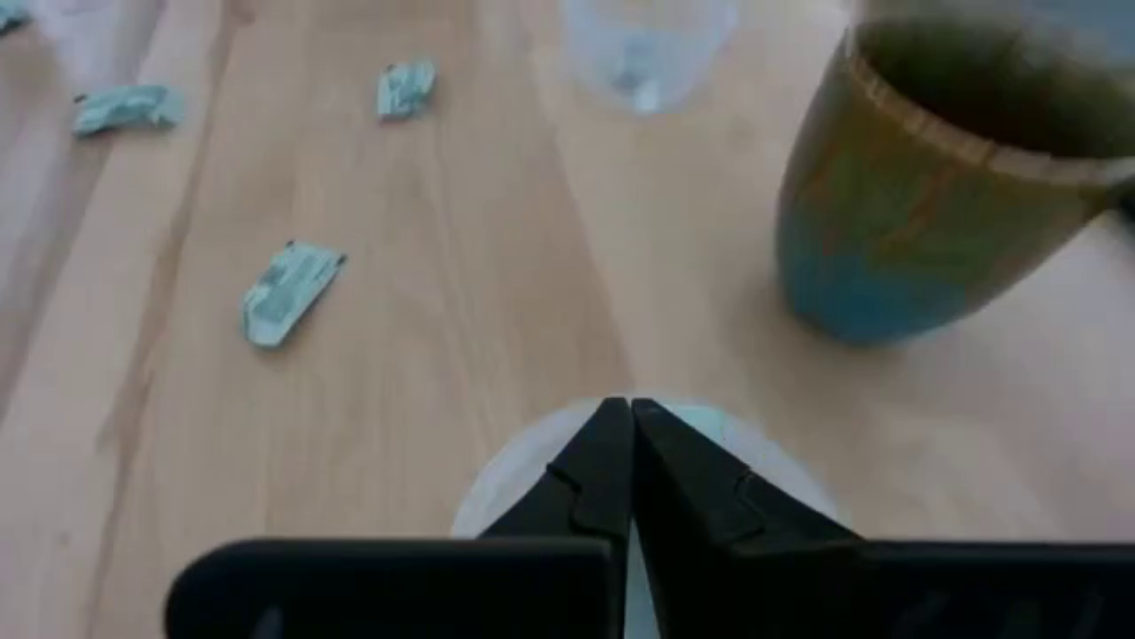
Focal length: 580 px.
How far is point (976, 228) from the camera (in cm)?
17.2
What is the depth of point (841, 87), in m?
0.185
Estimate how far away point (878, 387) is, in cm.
24.4
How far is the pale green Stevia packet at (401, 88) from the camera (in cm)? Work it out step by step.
True span ~ 3.2 cm
Endpoints: (378, 88), (431, 88)
Apparent span = 431 - 378 = 53 px
Depth = focal length * true span / apparent span = 580 * 3.2 / 53 = 35.0 cm
